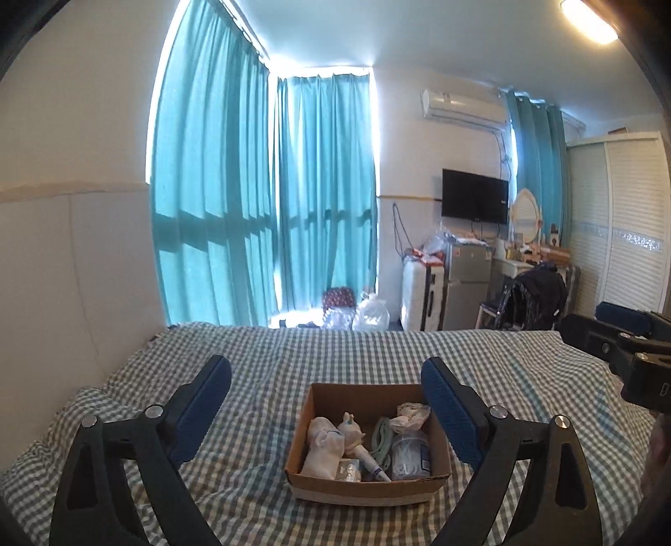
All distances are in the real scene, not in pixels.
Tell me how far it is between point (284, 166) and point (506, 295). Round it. From point (284, 166) to point (506, 295) it is 81 in.
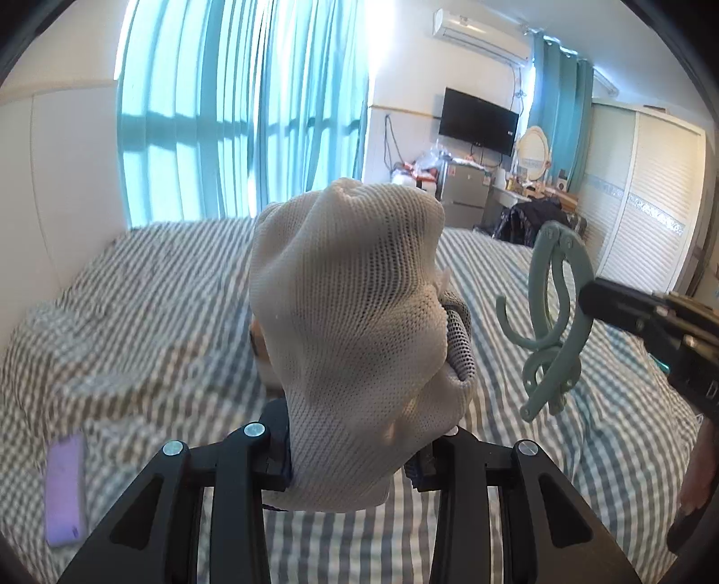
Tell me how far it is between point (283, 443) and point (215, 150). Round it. From point (283, 443) to point (215, 150) it is 62 in.
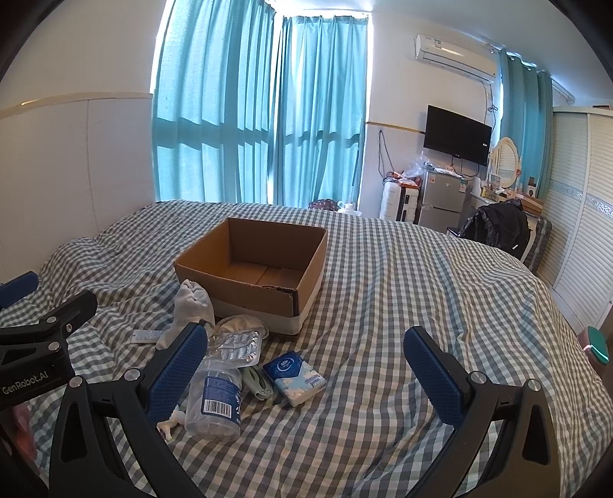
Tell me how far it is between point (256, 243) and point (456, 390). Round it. From point (256, 243) to point (456, 390) it is 18 in.
